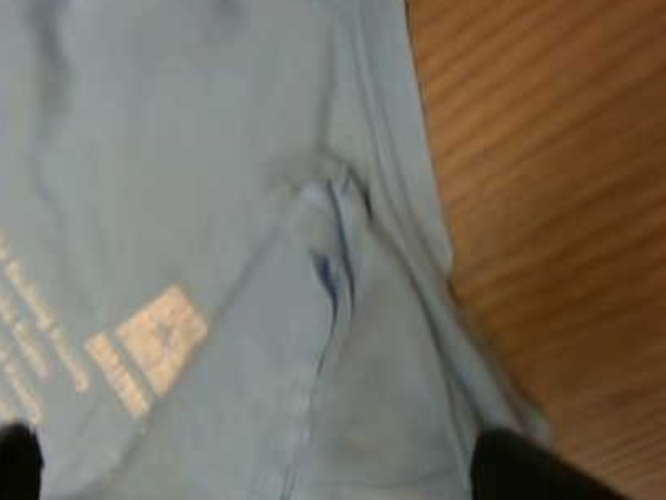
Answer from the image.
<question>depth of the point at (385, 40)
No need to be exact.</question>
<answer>23 cm.</answer>
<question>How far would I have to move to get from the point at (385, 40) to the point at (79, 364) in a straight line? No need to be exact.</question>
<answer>23 cm.</answer>
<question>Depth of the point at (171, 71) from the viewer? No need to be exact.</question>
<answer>25 cm.</answer>
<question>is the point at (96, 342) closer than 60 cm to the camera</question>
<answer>Yes.</answer>
